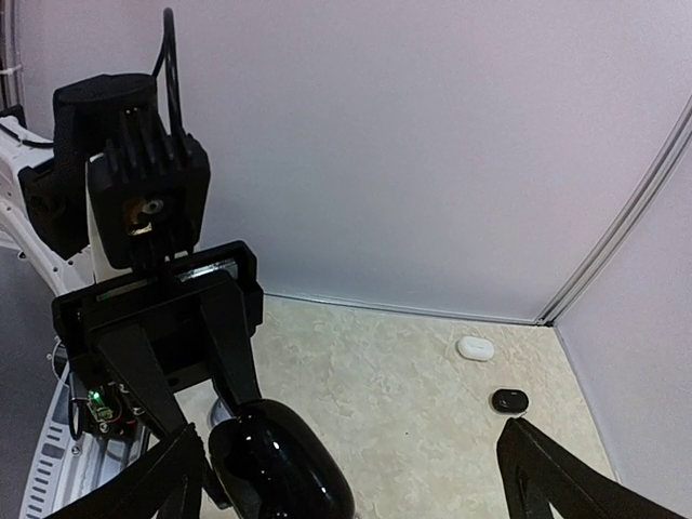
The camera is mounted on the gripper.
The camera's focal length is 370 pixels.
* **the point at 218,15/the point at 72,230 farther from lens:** the point at 218,15
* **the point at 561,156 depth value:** 486mm
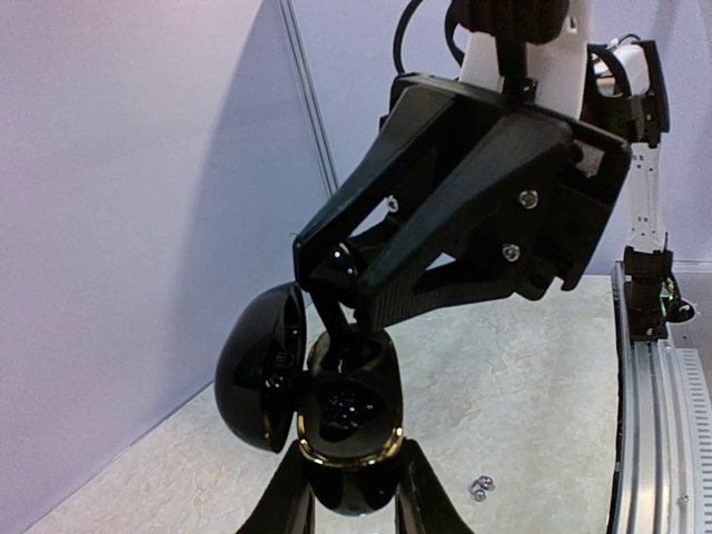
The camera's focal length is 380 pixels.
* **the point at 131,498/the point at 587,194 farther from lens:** the point at 131,498
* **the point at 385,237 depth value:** 132mm
